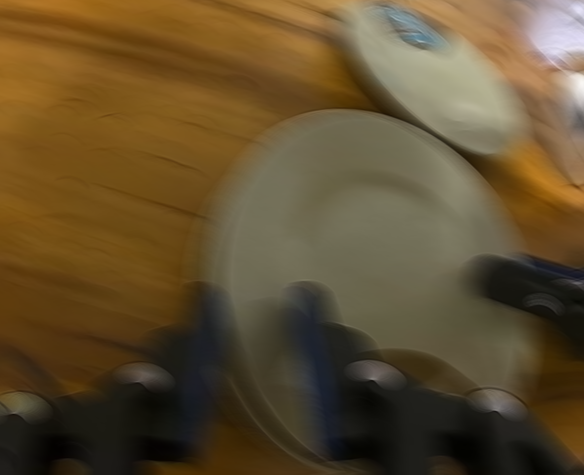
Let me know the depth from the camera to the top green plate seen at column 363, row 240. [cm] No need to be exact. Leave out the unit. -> 16
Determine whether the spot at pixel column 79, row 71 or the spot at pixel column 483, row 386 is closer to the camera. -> spot at pixel column 483, row 386
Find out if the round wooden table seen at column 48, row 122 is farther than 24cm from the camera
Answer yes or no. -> No.
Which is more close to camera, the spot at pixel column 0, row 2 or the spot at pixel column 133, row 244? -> spot at pixel column 133, row 244
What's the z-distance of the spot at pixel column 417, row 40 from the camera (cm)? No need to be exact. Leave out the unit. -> 27
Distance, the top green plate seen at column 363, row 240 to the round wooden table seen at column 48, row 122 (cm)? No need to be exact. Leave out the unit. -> 15
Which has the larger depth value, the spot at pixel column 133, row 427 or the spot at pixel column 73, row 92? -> spot at pixel column 73, row 92
